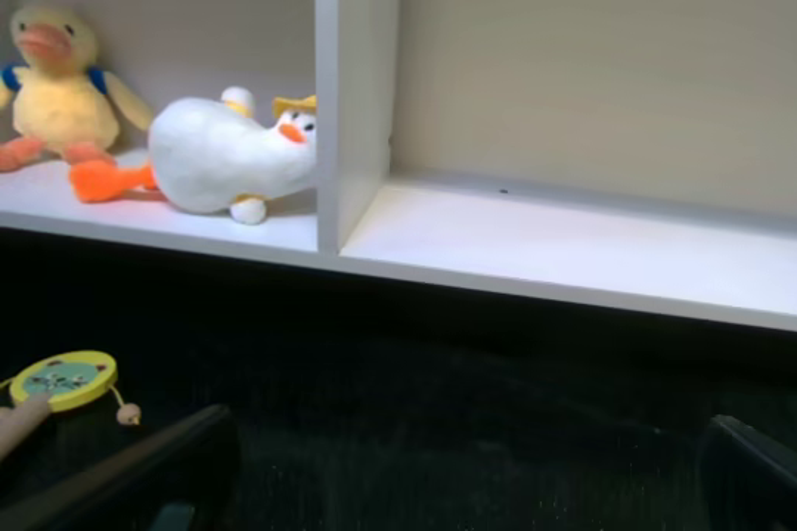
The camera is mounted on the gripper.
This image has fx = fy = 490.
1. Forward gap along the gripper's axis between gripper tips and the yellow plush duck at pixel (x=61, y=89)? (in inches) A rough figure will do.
12 in.
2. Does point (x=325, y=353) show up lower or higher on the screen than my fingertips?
Point (x=325, y=353) is higher in the photo.
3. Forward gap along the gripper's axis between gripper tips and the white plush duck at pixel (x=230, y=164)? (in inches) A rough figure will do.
9 in.
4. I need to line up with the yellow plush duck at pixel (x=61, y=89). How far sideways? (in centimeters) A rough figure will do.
Maybe 32 cm left.
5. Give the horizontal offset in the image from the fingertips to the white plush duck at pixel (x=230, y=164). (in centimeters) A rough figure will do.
Looks like 16 cm left.
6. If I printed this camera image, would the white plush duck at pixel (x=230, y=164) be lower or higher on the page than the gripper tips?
The white plush duck at pixel (x=230, y=164) is higher in the camera image.
